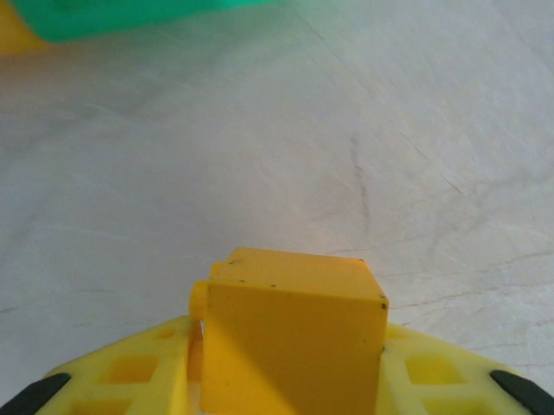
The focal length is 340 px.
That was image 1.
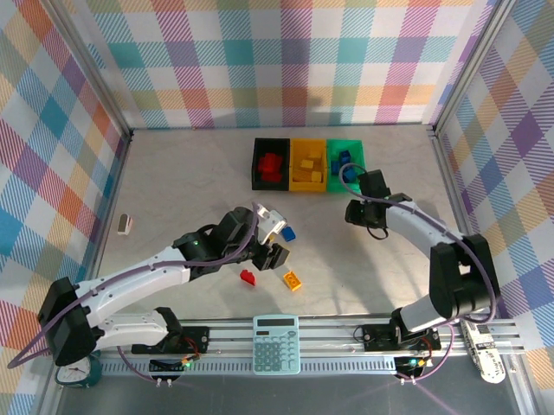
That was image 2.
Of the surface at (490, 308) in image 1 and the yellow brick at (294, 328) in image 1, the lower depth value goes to the yellow brick at (294, 328) in image 1.
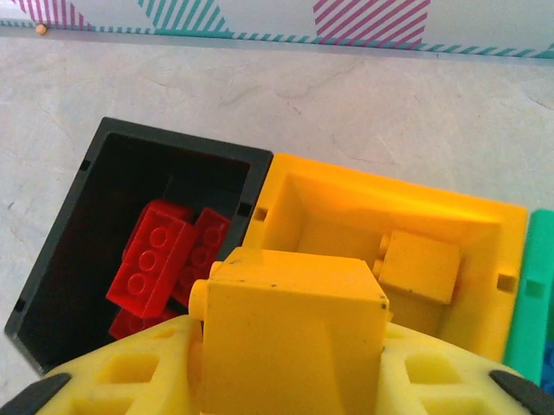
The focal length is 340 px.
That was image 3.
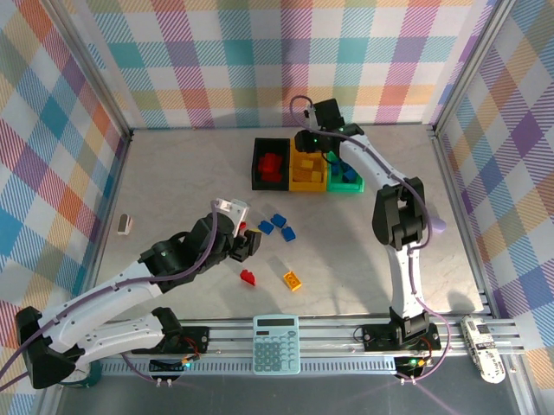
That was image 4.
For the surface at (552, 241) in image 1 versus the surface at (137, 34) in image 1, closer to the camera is the surface at (552, 241) in image 1.
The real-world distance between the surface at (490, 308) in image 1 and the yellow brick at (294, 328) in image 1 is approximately 11.0 centimetres.
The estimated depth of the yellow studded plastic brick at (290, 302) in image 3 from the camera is 6.8 centimetres.
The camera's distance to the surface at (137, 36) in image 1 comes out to 15.7 centimetres.
